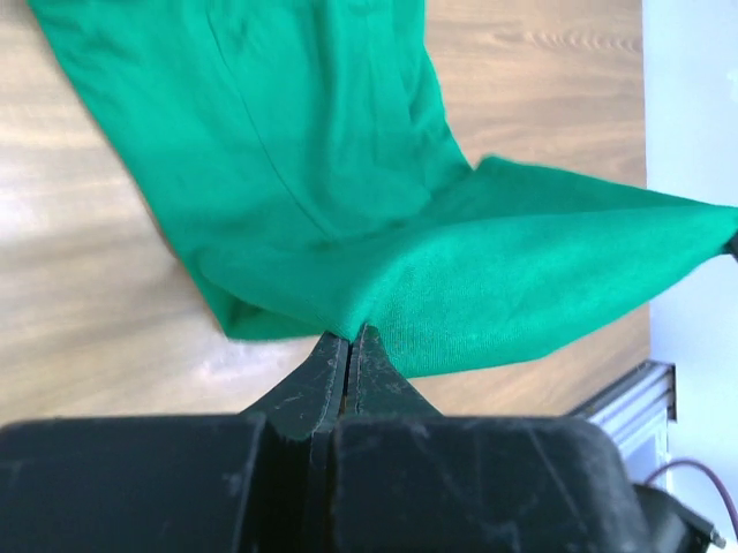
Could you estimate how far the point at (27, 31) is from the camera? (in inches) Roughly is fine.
9 in
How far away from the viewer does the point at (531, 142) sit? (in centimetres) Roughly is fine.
44 cm
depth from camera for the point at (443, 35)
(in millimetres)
367 mm
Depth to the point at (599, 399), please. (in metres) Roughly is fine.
0.56 m
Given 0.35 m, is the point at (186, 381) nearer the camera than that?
Yep
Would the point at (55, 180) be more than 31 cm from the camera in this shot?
Nope
